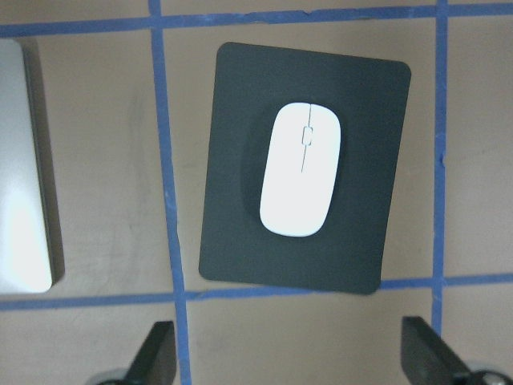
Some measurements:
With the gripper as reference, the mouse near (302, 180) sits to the right.
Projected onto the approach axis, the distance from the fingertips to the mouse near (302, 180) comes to 15 centimetres.
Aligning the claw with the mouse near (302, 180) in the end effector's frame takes 2 centimetres to the right and 5 centimetres up.
